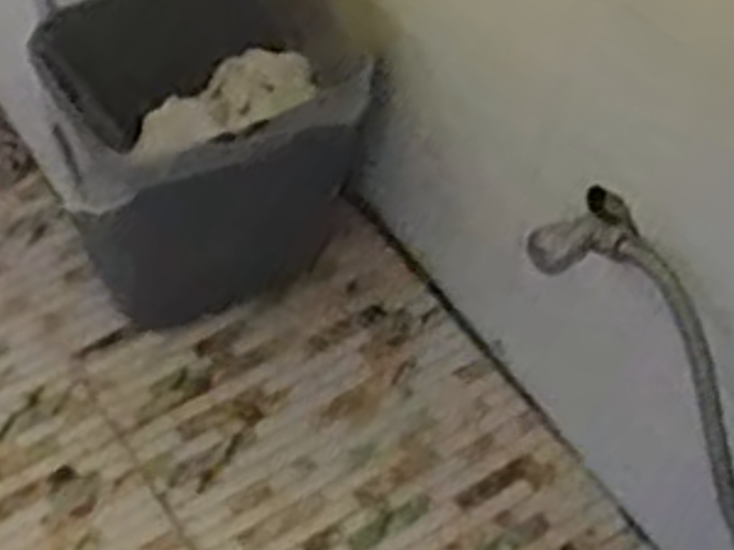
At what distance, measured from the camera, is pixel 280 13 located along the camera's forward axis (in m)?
1.098

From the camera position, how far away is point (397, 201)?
47.06 inches

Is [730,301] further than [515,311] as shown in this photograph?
No

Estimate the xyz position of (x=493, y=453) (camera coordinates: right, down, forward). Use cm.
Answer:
(10.1, 14.3, 112.2)

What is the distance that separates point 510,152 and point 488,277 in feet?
0.467

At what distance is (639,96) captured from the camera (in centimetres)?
99.1

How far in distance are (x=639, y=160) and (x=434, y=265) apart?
0.828 feet

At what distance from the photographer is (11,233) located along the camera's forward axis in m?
1.239

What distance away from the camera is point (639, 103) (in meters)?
0.994

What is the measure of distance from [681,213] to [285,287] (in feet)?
1.288

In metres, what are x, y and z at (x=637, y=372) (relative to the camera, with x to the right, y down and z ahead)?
(0.217, 0.079, 1.132)

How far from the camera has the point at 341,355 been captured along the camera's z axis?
118.1 centimetres

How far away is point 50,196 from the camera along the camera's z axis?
125.2 centimetres

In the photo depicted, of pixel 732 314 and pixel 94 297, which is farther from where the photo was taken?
pixel 94 297

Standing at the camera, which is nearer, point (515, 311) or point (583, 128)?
point (583, 128)

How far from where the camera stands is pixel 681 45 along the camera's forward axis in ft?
3.138

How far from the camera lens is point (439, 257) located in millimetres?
1196

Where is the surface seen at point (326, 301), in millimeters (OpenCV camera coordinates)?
(-36, 24, 1236)

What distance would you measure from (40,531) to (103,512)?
5.1cm

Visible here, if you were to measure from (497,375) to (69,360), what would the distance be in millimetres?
352

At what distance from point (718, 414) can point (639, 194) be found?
171mm
